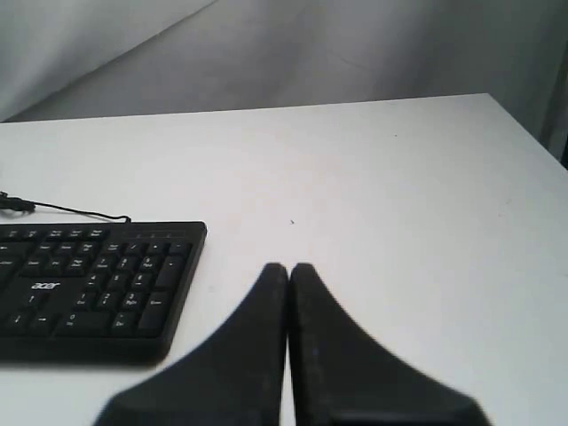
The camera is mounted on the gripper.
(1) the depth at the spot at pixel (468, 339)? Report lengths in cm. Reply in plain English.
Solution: About 32.1 cm.
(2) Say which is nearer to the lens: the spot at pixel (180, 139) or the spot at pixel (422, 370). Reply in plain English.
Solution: Closer: the spot at pixel (422, 370)
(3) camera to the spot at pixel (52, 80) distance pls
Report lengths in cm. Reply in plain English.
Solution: The spot at pixel (52, 80) sits about 89.1 cm away.
